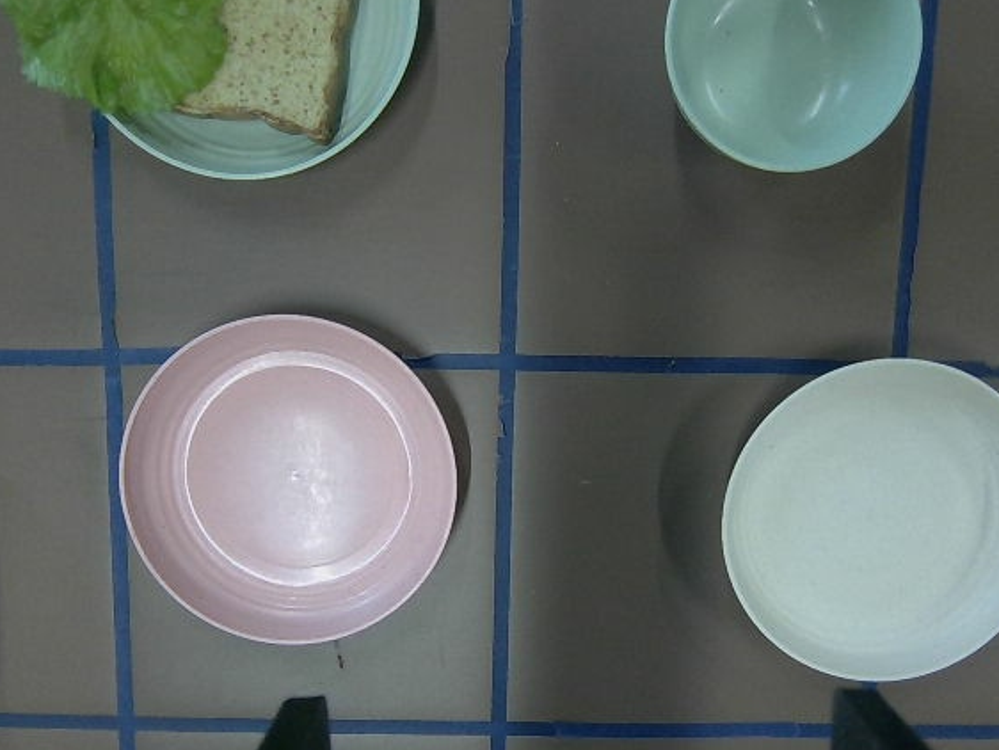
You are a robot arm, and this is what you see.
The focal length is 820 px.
Where does the pink plate at (287, 477) sit laterally compared with the fingertips (mm)? Count right as positive.
-155
Is the cream-white plate at (886, 519) located at the right of the gripper, in this picture?
yes
How far in the gripper's pointing direction does the pink plate at (287, 477) lie beyond the fingertips (mm)?
352
